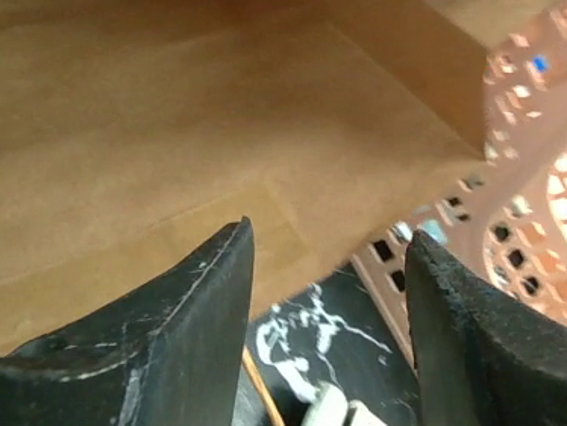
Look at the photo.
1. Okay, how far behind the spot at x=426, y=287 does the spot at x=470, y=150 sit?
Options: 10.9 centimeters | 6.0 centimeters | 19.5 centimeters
10.9 centimeters
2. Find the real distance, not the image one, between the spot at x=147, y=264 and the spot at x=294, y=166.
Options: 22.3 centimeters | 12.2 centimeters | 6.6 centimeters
6.6 centimeters
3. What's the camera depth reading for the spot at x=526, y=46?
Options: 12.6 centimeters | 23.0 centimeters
23.0 centimeters
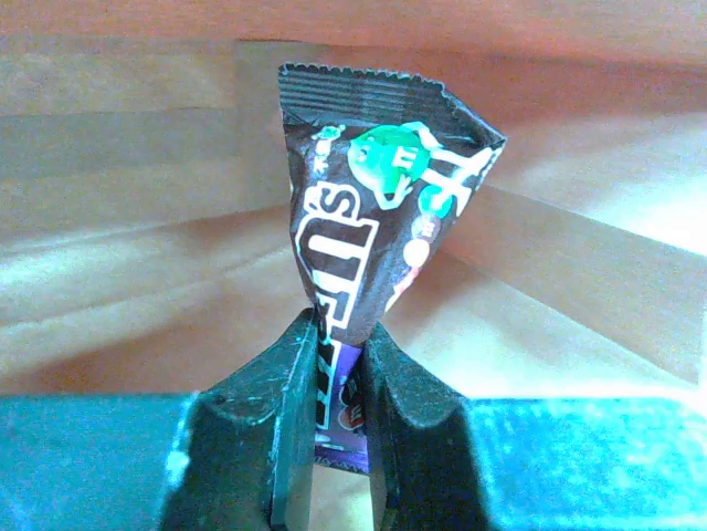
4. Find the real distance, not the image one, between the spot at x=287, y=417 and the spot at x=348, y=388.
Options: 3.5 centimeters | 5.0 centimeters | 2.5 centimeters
5.0 centimeters
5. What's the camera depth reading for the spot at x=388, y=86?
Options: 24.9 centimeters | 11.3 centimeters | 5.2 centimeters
11.3 centimeters
